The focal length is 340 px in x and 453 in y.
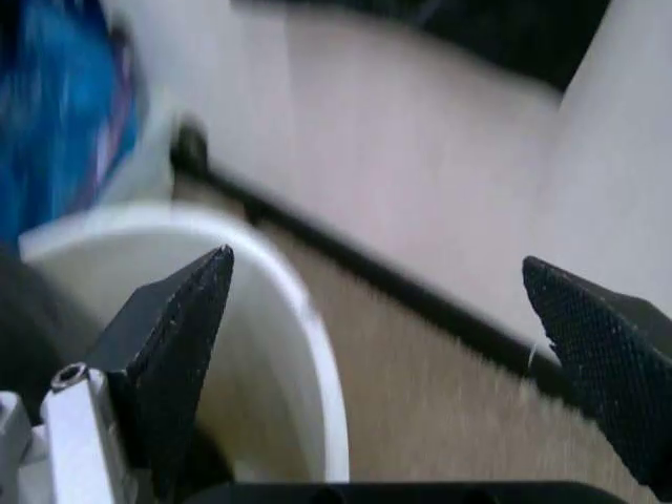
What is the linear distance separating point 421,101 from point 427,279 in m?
0.19

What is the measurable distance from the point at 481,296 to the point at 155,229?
378 millimetres

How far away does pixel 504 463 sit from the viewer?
41.0cm

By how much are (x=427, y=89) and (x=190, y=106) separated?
43.3 cm

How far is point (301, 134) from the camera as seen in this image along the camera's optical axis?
48.1cm

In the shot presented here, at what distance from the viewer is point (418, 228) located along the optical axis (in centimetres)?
44.3

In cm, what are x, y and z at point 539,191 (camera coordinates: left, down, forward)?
(-20.5, -4.6, 33.7)

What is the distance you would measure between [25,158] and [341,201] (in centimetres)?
42.8

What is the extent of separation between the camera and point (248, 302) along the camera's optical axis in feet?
0.77

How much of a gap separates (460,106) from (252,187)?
38.1 cm

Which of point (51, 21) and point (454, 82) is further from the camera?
point (51, 21)

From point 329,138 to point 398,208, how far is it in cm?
11.5

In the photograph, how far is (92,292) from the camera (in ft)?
0.78

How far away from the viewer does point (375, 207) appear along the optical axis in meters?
0.47

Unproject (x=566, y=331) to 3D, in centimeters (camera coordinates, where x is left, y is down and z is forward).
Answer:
(-6.7, 1.7, 9.6)

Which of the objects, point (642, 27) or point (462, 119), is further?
point (462, 119)

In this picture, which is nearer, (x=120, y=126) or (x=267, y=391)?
(x=267, y=391)

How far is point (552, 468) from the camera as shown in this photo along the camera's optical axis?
1.334 ft

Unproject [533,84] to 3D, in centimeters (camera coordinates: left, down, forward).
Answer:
(-16.2, -10.2, 27.3)

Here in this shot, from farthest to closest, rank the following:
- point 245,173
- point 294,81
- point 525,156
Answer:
point 245,173 > point 294,81 > point 525,156

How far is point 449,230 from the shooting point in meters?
0.42

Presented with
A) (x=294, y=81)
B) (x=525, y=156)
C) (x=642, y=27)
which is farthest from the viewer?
(x=294, y=81)

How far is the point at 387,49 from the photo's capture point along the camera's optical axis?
354mm
